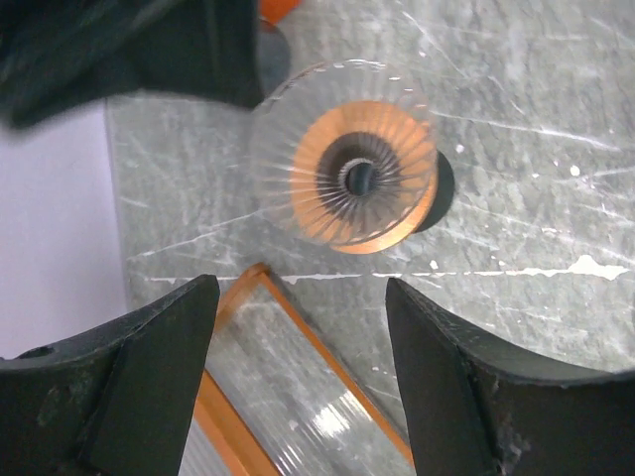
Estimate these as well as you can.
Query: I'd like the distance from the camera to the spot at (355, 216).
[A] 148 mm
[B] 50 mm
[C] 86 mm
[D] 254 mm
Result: [D]
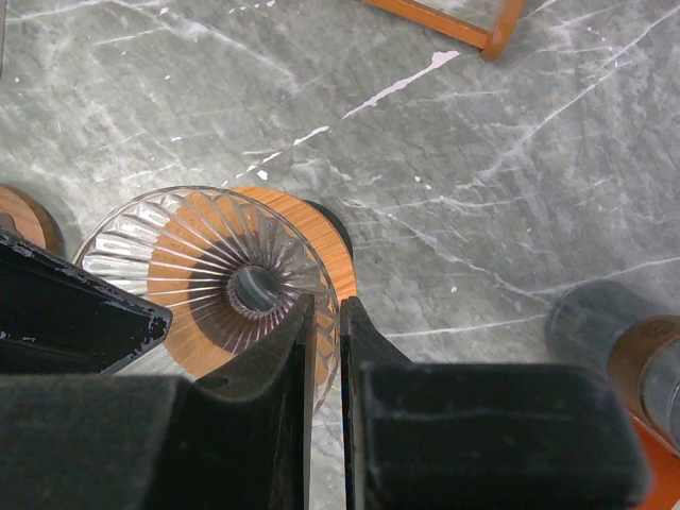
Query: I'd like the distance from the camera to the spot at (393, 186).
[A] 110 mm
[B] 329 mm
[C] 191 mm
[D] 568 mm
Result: [B]
